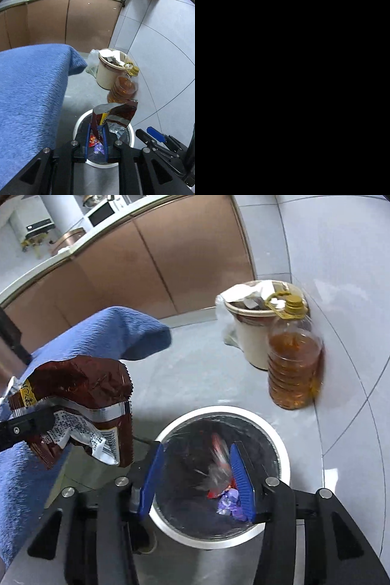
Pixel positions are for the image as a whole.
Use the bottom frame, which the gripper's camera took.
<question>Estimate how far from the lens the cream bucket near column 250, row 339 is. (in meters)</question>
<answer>0.589</answer>
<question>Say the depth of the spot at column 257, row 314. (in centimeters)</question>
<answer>46.5</answer>
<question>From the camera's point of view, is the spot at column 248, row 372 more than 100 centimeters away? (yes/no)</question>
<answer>no</answer>
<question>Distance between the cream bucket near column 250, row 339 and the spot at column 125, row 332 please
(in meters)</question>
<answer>0.418</answer>
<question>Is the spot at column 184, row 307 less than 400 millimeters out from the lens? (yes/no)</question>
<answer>no</answer>
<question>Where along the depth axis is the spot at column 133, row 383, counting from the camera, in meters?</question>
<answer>0.892</answer>
